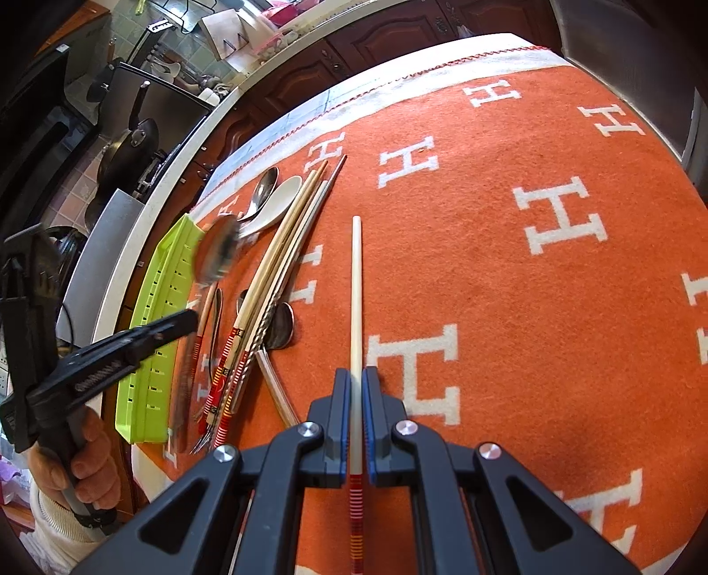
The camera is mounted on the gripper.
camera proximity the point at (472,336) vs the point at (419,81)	The point at (472,336).
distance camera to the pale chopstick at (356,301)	15cm.
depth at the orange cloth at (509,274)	11cm.
